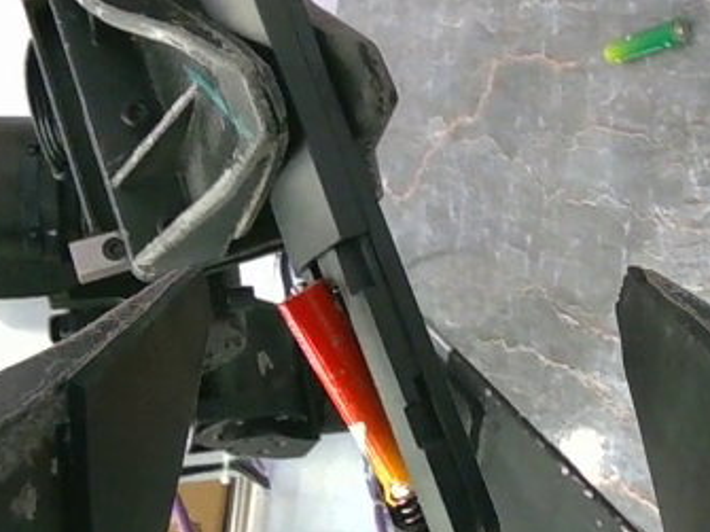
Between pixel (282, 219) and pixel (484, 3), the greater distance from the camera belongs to pixel (484, 3).
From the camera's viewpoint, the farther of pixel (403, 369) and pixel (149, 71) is pixel (149, 71).
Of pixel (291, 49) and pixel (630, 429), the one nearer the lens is pixel (291, 49).
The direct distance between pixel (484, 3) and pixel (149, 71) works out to 30.6 cm.
